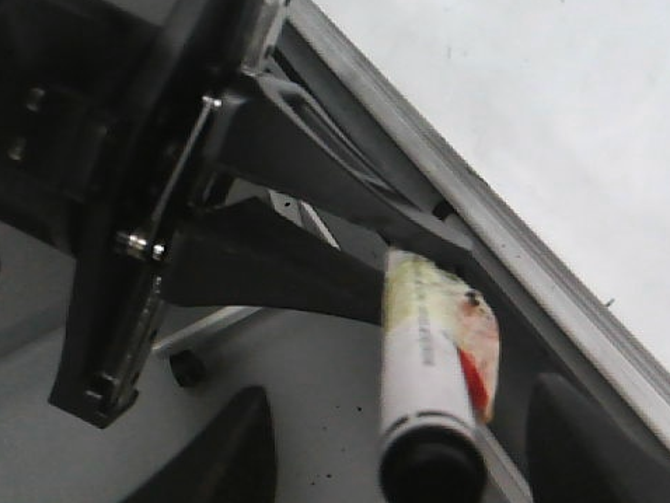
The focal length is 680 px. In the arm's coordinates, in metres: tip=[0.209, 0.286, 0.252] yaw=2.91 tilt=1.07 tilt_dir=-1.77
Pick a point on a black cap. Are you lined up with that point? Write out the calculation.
Black cap: pixel (431, 484)
Going straight down, the gripper lands at: (406, 432)
Error right in the image ≈ 0.004 m
Error up in the image ≈ -0.017 m
Image right, in the arm's axes = (cos(yaw), sin(yaw)) = (cos(2.91), sin(2.91)) = (-0.973, 0.230)
Image up, in the arm's axes = (-sin(yaw), cos(yaw)) = (-0.230, -0.973)
Move = error right × image right + error up × image up = 0.004 × (-0.973, 0.230) + (-0.017) × (-0.230, -0.973) = (0.000, 0.017) m
Target = tip + move = (0.209, 0.286) + (0.000, 0.017) = (0.209, 0.303) m
Distance to move = √(0.000² + 0.017²) = 0.017 m
Lined up (within 0.02 m)? 0.017 < 0.02, so yes
